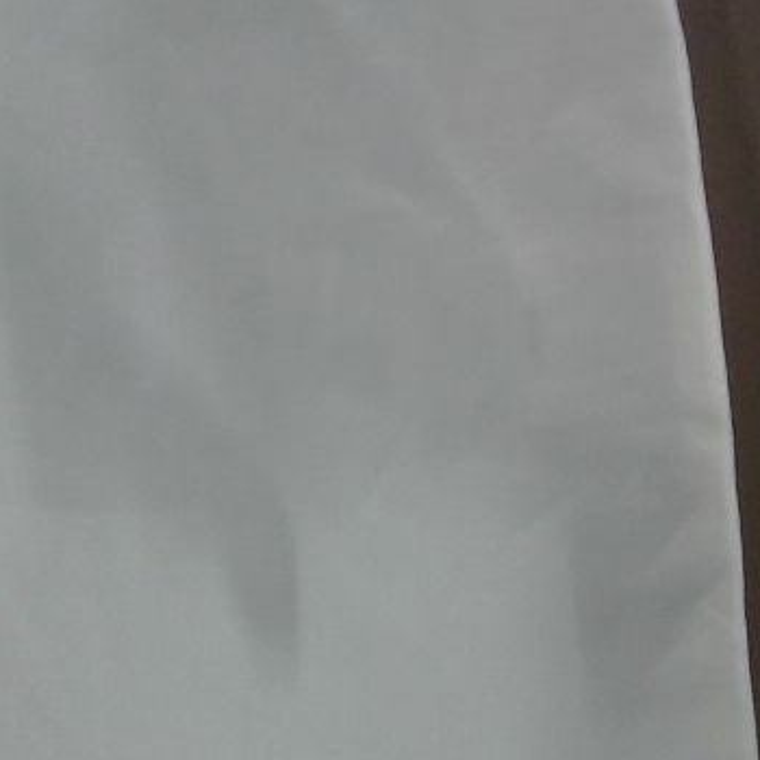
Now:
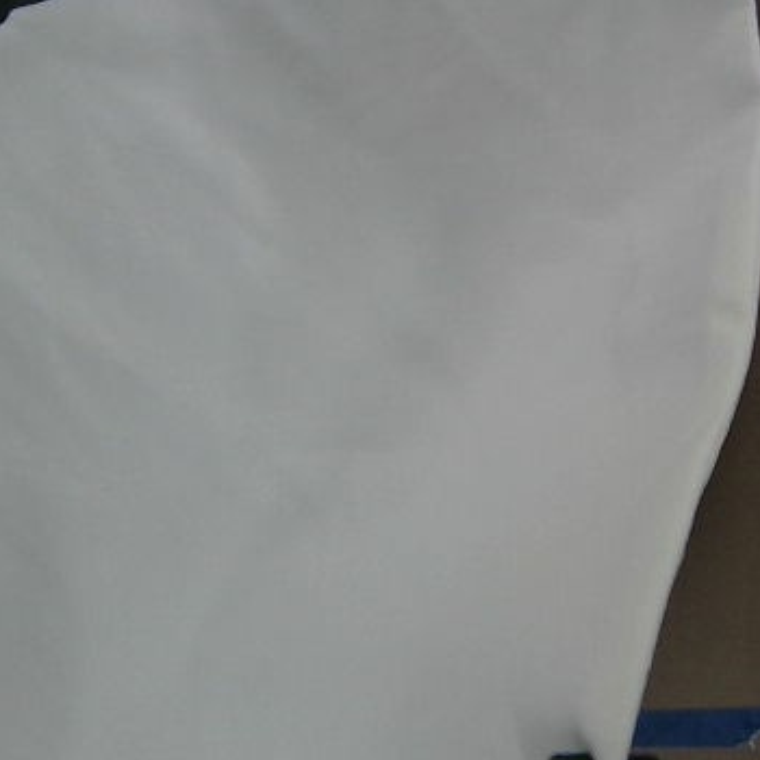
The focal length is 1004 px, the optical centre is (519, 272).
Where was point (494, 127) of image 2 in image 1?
[270, 49]
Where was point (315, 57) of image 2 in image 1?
out of view
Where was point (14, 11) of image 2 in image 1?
out of view
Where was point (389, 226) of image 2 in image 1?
[103, 184]
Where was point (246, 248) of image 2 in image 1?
out of view
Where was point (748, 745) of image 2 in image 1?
out of view
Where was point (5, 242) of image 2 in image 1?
out of view
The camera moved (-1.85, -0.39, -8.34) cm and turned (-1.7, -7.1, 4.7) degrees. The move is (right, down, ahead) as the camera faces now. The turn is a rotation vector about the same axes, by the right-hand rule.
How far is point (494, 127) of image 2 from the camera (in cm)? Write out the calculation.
Same point in image 1: (270, 49)
Lens distortion: small
With the camera's turn undone = (270, 49) rotated by (1.7, 7.1, -4.7) degrees = (379, 39)
Shift in x = 379 - 494 = -115 px
Pixels from centre = 379 - 519 = -140 px
Depth = (focal length · move right - pixels from centre · move ahead) / shift = (1004 · (-1.85) - (-140) · (-8.34)) / (-115) = (-1857.4 - 1167.6) / (-115) = -3025 / (-115) = 26.3 cm
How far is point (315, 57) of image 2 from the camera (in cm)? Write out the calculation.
Same point in image 1: out of view, so can't triangulate
Depth ≈ 27.6 cm
